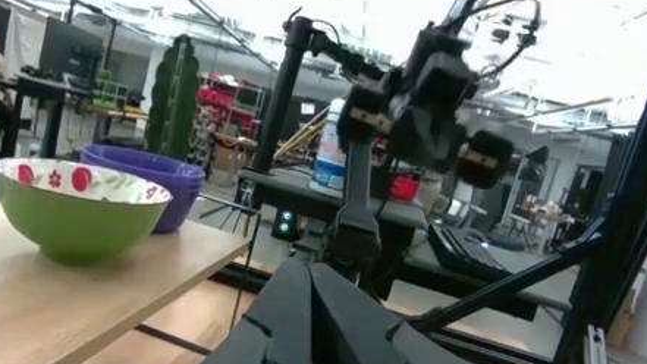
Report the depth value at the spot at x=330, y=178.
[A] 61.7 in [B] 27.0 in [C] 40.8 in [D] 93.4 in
C
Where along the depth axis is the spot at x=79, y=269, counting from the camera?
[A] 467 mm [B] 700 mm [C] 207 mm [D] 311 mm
D
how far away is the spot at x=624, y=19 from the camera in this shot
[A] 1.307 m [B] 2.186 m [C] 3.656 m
C
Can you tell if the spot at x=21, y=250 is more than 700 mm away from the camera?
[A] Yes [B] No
B
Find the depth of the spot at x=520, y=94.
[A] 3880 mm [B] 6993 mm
A
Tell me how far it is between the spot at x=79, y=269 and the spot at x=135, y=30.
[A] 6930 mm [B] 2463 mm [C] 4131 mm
C
